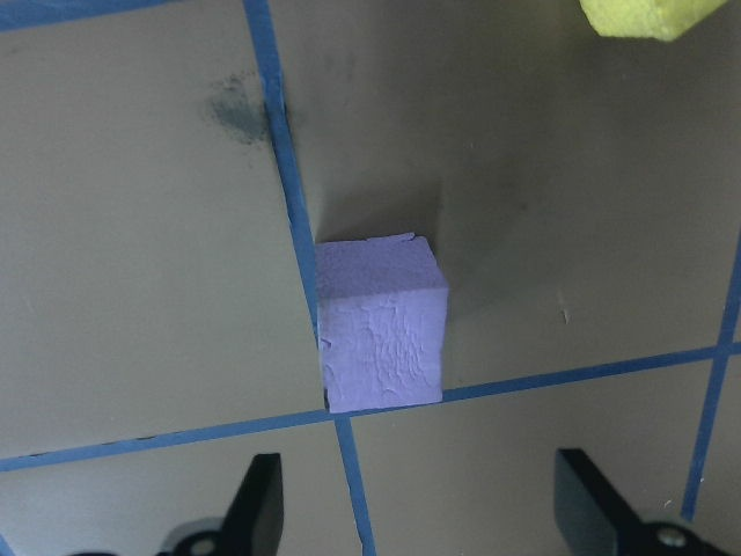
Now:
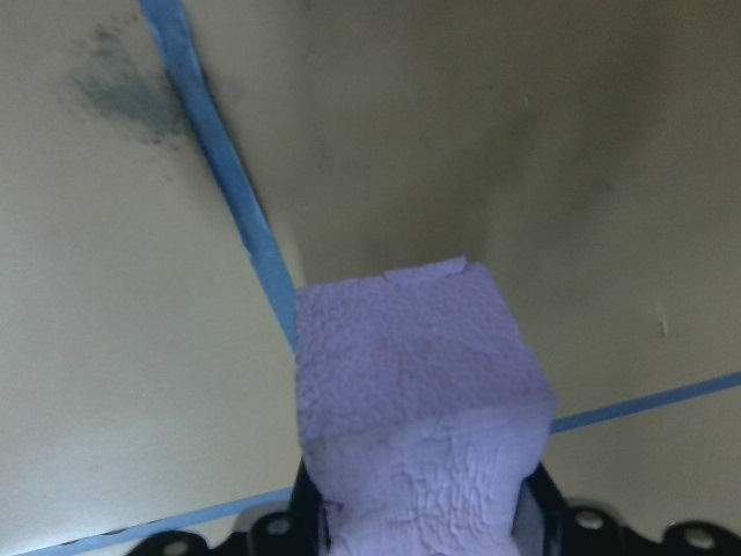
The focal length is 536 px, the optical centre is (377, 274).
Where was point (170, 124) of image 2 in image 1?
[259, 134]
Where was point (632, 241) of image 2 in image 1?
[540, 247]
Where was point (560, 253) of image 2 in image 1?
[492, 249]
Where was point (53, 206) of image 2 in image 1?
[178, 175]
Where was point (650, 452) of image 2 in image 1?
[559, 424]
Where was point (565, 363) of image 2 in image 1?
[495, 335]
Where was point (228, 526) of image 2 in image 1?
[235, 444]
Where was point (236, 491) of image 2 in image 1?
[247, 412]
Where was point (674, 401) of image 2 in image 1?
[575, 380]
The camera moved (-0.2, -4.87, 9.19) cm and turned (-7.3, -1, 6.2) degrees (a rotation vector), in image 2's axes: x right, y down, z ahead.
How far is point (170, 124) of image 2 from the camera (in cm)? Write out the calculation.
Same point in image 1: (259, 134)
Lens distortion: small
Corrected for the turn = (259, 134) rotated by (7.3, 1, -6.2) degrees = (245, 73)
Disparity in x = 245 - 170 = 75 px
Pixels from centre = 245 - 377 = -132 px
Depth = (focal length * move right - pixels from centre * move ahead) / disparity = (536 * (-0.2) - (-132) * 9.19) / 75 = (-107.2 - (-1213.08)) / 75 = 1105.88 / 75 = 14.7 cm
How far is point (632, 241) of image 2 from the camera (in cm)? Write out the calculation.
Same point in image 1: (540, 247)
Lens distortion: small
Corrected for the turn = (540, 247) rotated by (7.3, 1, -6.2) degrees = (545, 159)
Disparity in x = 545 - 632 = -87 px
Pixels from centre = 545 - 377 = 168 px
Depth = (focal length * move right - pixels from centre * move ahead) / disparity = (536 * (-0.2) - 168 * 9.19) / (-87) = (-107.2 - 1543.92) / (-87) = -1651.12 / (-87) = 19.0 cm
